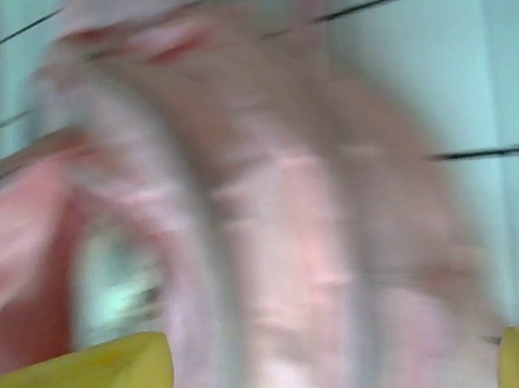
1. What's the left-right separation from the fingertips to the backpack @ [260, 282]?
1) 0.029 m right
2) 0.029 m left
2
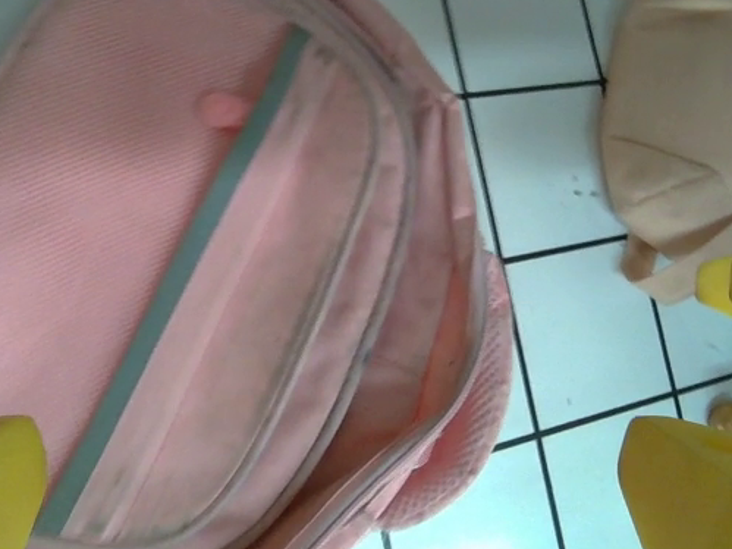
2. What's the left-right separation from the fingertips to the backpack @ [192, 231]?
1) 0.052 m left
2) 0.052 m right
1
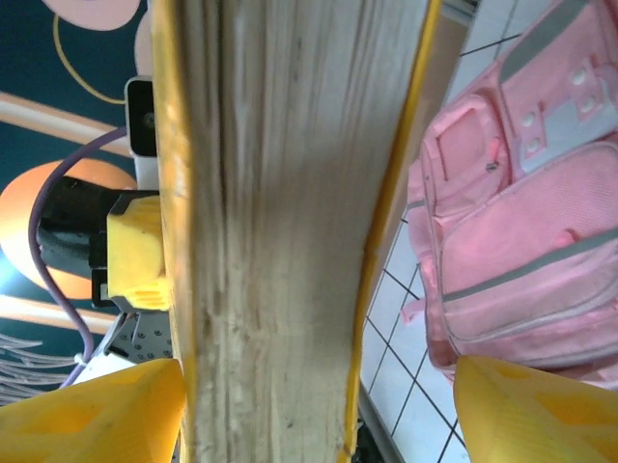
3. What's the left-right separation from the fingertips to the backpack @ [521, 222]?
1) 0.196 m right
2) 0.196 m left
1
